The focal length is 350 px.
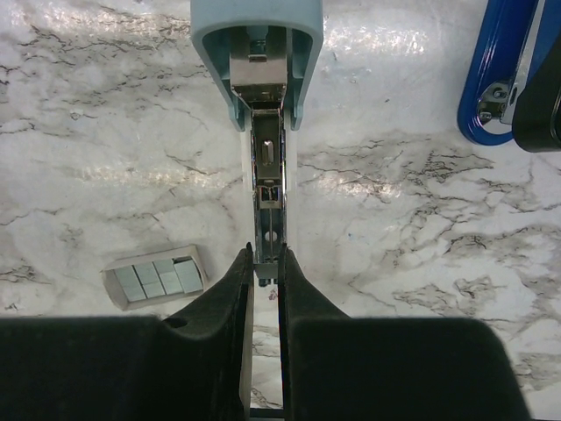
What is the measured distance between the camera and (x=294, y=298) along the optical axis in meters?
0.092

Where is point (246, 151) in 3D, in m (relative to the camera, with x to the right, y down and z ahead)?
(-0.020, -0.034, 0.190)

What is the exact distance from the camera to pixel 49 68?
6.75 inches

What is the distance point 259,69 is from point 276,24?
0.012 meters

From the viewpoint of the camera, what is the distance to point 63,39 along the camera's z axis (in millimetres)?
166

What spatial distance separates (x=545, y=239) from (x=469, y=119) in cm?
10.2

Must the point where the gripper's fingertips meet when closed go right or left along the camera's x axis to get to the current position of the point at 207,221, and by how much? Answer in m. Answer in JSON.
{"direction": "left", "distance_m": 0.039}

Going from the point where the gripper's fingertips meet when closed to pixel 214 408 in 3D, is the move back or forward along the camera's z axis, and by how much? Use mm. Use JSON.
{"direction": "back", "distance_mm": 84}

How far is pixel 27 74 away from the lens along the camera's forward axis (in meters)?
0.172

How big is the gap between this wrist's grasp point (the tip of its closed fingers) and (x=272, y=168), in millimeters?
40

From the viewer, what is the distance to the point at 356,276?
0.734 feet

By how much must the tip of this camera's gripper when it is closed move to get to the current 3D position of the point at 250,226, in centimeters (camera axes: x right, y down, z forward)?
(-1.4, -1.1, 5.9)

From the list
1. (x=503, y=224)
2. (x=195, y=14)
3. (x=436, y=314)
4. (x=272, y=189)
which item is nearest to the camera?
(x=195, y=14)

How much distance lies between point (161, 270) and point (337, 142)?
0.131 m

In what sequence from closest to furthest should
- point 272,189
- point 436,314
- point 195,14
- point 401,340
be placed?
point 401,340 → point 195,14 → point 272,189 → point 436,314

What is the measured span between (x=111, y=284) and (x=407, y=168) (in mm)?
190

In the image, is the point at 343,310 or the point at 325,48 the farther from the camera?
the point at 343,310

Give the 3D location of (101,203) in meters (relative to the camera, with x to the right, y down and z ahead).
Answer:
(-0.106, -0.005, 0.200)

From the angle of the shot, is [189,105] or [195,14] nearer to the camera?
[195,14]

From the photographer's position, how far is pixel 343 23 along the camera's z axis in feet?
0.548

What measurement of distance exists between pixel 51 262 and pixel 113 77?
4.85 inches

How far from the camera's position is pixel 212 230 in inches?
8.20

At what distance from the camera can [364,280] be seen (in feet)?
0.738

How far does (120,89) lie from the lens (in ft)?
0.578

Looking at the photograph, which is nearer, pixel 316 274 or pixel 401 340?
pixel 401 340

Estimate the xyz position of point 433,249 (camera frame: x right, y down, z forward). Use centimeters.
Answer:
(9.5, 2.4, 21.7)

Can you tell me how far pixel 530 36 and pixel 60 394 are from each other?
196 mm
